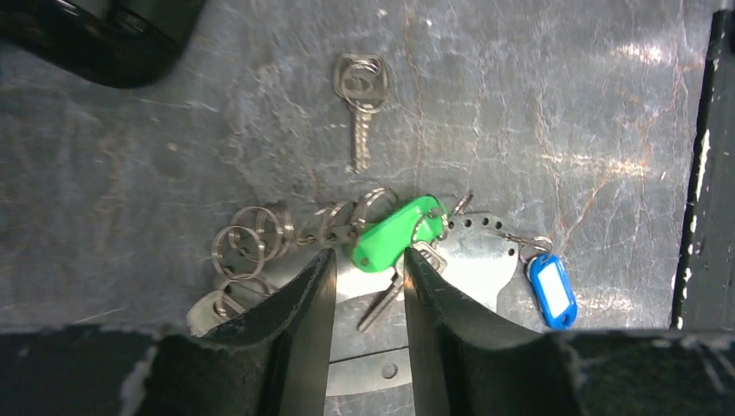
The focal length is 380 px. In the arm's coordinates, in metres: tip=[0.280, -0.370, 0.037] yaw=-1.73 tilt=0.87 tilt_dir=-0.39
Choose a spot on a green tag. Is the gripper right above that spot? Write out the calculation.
Green tag: pixel (387, 238)
Going straight down, the gripper lands at: (357, 248)
Error right in the picture ≈ 0.014 m
Error up in the picture ≈ 0.004 m
Picture right, in the arm's axes = (cos(yaw), sin(yaw)) = (cos(-1.73), sin(-1.73)) = (-0.159, -0.987)
Picture up, in the arm's axes = (-sin(yaw), cos(yaw)) = (0.987, -0.159)
Move = error right · picture right + error up · picture up = 0.014 · (-0.159, -0.987) + 0.004 · (0.987, -0.159) = (0.002, -0.014) m
New position = tip + move = (0.280, -0.370) + (0.002, -0.014) = (0.282, -0.384) m
Distance to move = √(0.002² + (-0.014)²) = 0.014 m
Lined up (within 0.02 m)? 0.014 < 0.02, so yes
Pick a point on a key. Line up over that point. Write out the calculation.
Key: pixel (360, 69)
Going straight down, the gripper lands at: (357, 248)
Error right in the picture ≈ 0.003 m
Error up in the picture ≈ 0.081 m
Picture right, in the arm's axes = (cos(yaw), sin(yaw)) = (cos(-1.73), sin(-1.73)) = (-0.159, -0.987)
Picture up, in the arm's axes = (-sin(yaw), cos(yaw)) = (0.987, -0.159)
Move = error right · picture right + error up · picture up = 0.003 · (-0.159, -0.987) + 0.081 · (0.987, -0.159) = (0.079, -0.016) m
New position = tip + move = (0.280, -0.370) + (0.079, -0.016) = (0.359, -0.386) m
Distance to move = √(0.079² + (-0.016)²) = 0.081 m
Lined up before the move (within 0.02 m)? 0.081 ≥ 0.02, so no
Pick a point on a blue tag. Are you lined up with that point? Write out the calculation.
Blue tag: pixel (547, 272)
Going straight down, the gripper lands at: (357, 248)
Error right in the picture ≈ 0.109 m
Error up in the picture ≈ -0.020 m
Picture right, in the arm's axes = (cos(yaw), sin(yaw)) = (cos(-1.73), sin(-1.73)) = (-0.159, -0.987)
Picture up, in the arm's axes = (-sin(yaw), cos(yaw)) = (0.987, -0.159)
Move = error right · picture right + error up · picture up = 0.109 · (-0.159, -0.987) + (-0.020) · (0.987, -0.159) = (-0.037, -0.104) m
New position = tip + move = (0.280, -0.370) + (-0.037, -0.104) = (0.243, -0.474) m
Distance to move = √((-0.037)² + (-0.104)²) = 0.110 m
Lined up (within 0.02 m)? 0.110 ≥ 0.02, so no
